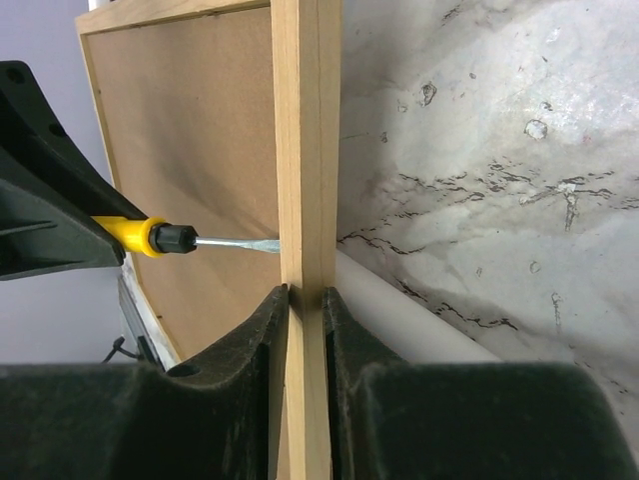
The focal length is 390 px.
- Where along the depth axis is the surface at (554, 350), counting from the camera? Roughly is fine.
- Looking through the camera, the surface at (554, 350) is about 114 millimetres away.
- Taking 80 millimetres as the threshold, is the surface at (408, 275) beyond it from the camera? Write 1 for yes and 0 for no.
- 1
- Find the depth of the surface at (365, 116). Roughly is fine.
- The depth at the surface at (365, 116) is 164 millimetres.
- Report the depth value at the surface at (33, 44). Roughly is fine.
- The distance from the camera to the surface at (33, 44) is 587 millimetres.
